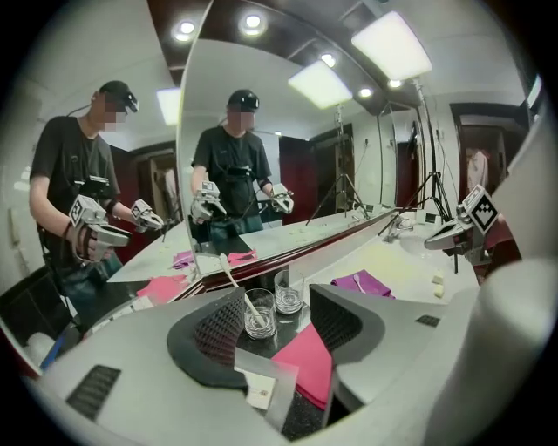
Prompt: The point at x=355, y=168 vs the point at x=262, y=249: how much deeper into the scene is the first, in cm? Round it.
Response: Close to 80 centimetres.

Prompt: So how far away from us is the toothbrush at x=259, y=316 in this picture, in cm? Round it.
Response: Roughly 22 centimetres from the viewpoint.

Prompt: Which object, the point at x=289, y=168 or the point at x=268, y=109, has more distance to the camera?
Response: It would be the point at x=289, y=168.

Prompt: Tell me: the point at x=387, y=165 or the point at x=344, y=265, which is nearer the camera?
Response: The point at x=344, y=265 is nearer the lens.

